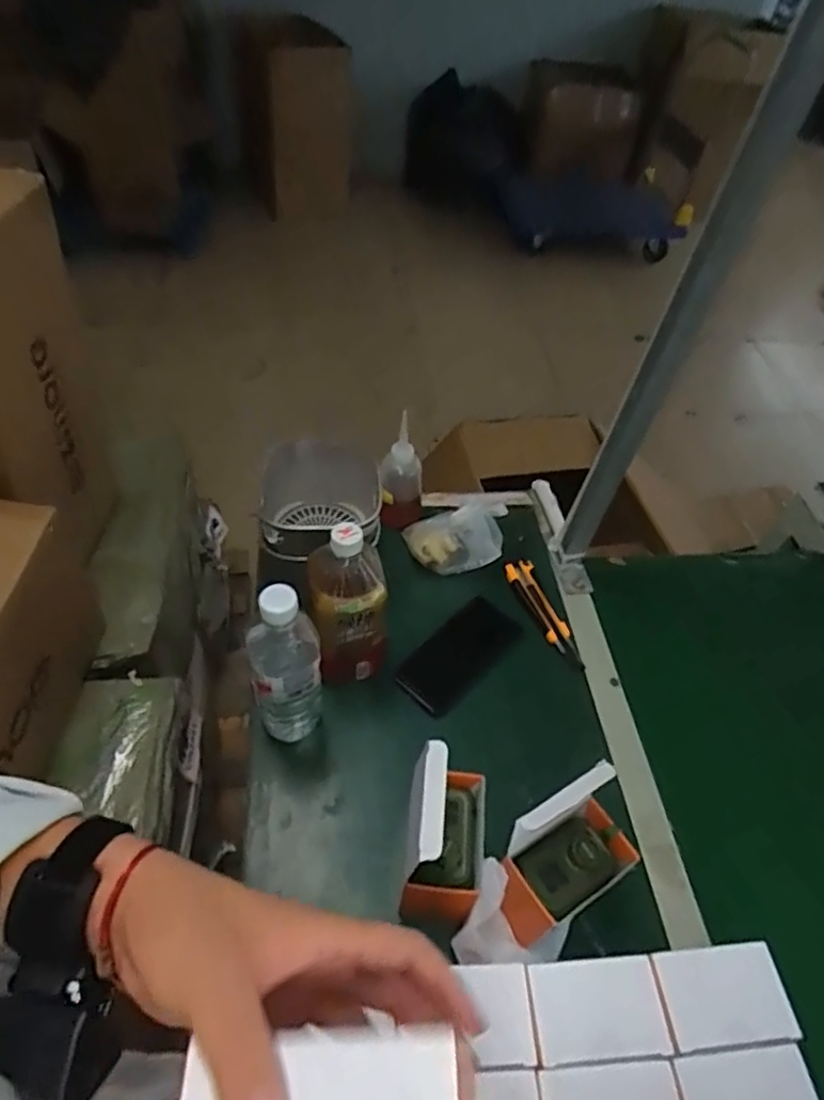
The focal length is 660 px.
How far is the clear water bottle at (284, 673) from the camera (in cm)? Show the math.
Opposite edges: (272, 584), (298, 742)
Real size across the line of sight ≈ 15.7 cm
Size in pixels = sqrt((298 - 272)^2 + (742 - 584)^2) = 160 px
Depth = focal length * real size / size in pixels = 660 * 15.7 / 160 = 64.8 cm
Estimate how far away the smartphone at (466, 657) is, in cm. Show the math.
Opposite edges: (500, 610), (412, 699)
Real size across the line of sight ≈ 15.1 cm
Size in pixels = sqrt((500 - 412)^2 + (699 - 610)^2) = 125 px
Depth = focal length * real size / size in pixels = 660 * 15.1 / 125 = 79.7 cm
